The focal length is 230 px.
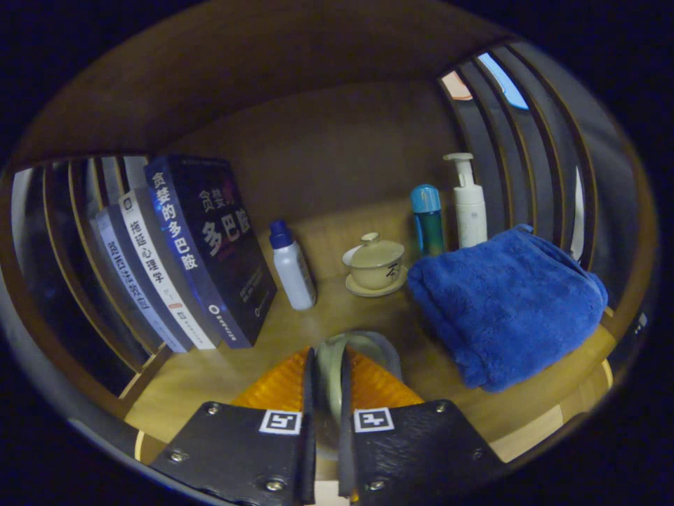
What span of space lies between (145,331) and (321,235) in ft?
1.037

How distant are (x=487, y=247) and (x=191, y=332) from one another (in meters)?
0.389

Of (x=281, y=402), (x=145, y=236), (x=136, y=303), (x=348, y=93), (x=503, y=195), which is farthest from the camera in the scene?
(x=348, y=93)

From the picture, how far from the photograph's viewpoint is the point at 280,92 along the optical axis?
0.261 meters

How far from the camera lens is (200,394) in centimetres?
16.9

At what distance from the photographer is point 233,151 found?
30.5 cm

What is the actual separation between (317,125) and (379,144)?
0.100 m

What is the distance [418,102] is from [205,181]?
13.81 inches

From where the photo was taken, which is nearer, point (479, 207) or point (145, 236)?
point (145, 236)

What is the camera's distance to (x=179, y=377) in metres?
0.194

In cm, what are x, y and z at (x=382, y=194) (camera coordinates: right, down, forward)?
(7.0, -10.5, 34.2)

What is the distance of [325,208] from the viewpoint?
1.140ft

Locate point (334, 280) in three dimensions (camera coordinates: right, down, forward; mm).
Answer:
(-4, 52, 372)

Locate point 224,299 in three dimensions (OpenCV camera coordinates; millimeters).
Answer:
(-121, 57, 221)

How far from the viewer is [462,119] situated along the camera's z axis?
0.868 feet

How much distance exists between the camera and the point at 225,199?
278 mm

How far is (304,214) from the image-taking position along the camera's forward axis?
34.9cm

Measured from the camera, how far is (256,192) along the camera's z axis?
1.091ft

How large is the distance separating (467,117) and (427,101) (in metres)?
0.075

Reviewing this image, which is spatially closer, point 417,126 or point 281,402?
point 281,402

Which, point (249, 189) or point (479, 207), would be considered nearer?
point (479, 207)

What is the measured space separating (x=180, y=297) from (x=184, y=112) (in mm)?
293

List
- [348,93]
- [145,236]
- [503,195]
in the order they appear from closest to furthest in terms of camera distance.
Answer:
[145,236]
[503,195]
[348,93]
